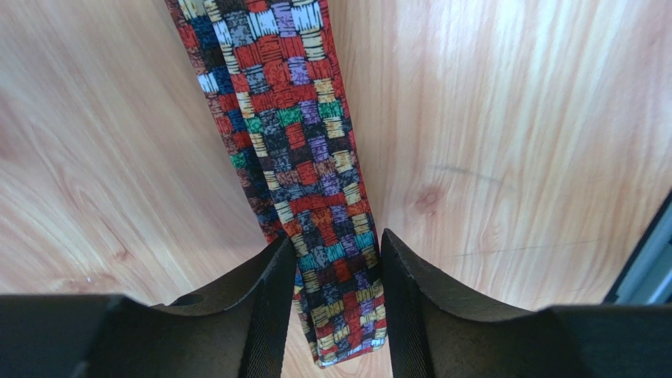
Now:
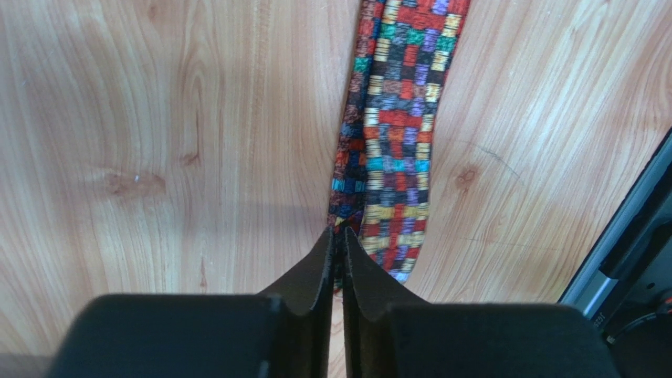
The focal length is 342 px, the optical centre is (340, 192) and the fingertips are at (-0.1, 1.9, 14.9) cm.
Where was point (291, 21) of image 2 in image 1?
[135, 114]
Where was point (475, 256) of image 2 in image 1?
[476, 269]
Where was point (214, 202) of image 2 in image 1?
[167, 281]
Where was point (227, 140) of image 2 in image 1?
[145, 233]
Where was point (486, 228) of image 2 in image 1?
[478, 241]
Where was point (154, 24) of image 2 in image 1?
[10, 161]
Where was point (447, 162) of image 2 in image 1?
[394, 192]
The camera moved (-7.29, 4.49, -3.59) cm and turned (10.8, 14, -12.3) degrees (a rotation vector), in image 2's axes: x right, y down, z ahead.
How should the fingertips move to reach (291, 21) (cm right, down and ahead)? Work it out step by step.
In image 1: (135, 114)
Lens distortion: small
Without the rotation = (135, 114) rotated by (-10.8, -14, 12.3) degrees = (32, 113)
Parallax in x = 32 - 291 = -259 px
Pixels from centre = 32 - 340 = -308 px
Depth = (focal length × move right - pixels from centre × move ahead) / parallax = (342 × (-7.29) - (-308) × (-3.59)) / (-259) = (-2493.18 - 1105.72) / (-259) = -3598.9 / (-259) = 13.9 cm
Right of the camera = (x - centre x) × depth / focal length = (291 - 340) × 13.9 / 342 = -2.0 cm
Down from the camera = (y - centre y) × depth / focal length = (21 - 192) × 13.9 / 342 = -7.0 cm
From the fingertips = (right, down, depth) - fingertips = (-2.0, -7.0, 13.9) - (-0.1, 1.9, 14.9) = (-1.9, -8.9, -1.0) cm
Between the fingers? no
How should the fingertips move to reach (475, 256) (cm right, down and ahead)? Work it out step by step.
In image 1: (476, 269)
Lens distortion: small
Without the rotation = (476, 269) rotated by (-10.8, -14, 12.3) degrees = (366, 353)
Parallax in x = 366 - 475 = -109 px
Pixels from centre = 366 - 340 = 26 px
Depth = (focal length × move right - pixels from centre × move ahead) / parallax = (342 × (-7.29) - 26 × (-3.59)) / (-109) = (-2493.18 - (-93.34)) / (-109) = -2399.84 / (-109) = 22.0 cm
Right of the camera = (x - centre x) × depth / focal length = (475 - 340) × 22.0 / 342 = 8.7 cm
Down from the camera = (y - centre y) × depth / focal length = (256 - 192) × 22.0 / 342 = 4.1 cm
From the fingertips = (right, down, depth) - fingertips = (8.7, 4.1, 22.0) - (-0.1, 1.9, 14.9) = (8.8, 2.2, 7.1) cm
Between the fingers? no
